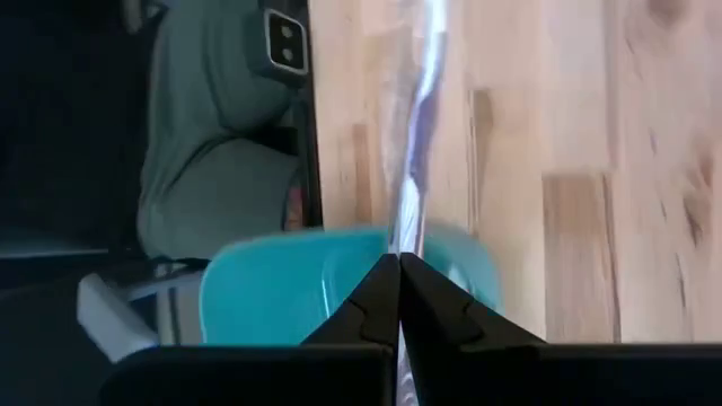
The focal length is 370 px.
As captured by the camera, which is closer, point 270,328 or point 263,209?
point 270,328

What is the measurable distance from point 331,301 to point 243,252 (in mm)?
119

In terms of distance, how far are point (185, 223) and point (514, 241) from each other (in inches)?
21.21

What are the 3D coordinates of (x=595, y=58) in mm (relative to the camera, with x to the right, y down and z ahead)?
(140, -90, 224)

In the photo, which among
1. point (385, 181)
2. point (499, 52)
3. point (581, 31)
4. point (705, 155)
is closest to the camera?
point (705, 155)

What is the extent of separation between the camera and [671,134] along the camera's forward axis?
0.691ft

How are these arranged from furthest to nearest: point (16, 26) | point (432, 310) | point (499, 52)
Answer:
1. point (16, 26)
2. point (499, 52)
3. point (432, 310)

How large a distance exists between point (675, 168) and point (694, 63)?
0.193 ft

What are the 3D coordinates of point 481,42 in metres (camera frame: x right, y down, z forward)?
(0.079, -0.112, 0.255)

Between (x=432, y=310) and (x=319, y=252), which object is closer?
(x=432, y=310)

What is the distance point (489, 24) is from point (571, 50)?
0.057 metres

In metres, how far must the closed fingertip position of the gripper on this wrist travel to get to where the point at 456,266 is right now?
0.168

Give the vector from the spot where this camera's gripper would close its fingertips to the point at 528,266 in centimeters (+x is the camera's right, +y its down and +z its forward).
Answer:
(10.0, 2.6, 14.4)

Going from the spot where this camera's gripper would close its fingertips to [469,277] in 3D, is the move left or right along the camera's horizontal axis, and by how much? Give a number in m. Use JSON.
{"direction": "right", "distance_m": 0.062}

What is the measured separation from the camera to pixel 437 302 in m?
0.073

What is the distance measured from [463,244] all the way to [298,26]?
0.219m

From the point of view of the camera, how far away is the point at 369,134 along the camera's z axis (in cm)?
30.1

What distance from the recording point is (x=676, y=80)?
0.680 feet

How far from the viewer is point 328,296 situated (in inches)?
12.59

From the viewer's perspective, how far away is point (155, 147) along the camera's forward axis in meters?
0.621

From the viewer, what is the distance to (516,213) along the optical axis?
254 millimetres

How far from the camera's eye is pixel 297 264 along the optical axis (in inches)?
11.41

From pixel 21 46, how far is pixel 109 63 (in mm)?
108

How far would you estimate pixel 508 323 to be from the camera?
65mm

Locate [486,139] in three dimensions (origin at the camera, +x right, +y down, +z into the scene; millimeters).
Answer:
(83, -45, 259)

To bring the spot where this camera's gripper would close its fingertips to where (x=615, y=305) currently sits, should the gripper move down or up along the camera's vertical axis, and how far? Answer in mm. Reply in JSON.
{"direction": "down", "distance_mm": 46}

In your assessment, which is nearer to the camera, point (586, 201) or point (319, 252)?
point (586, 201)
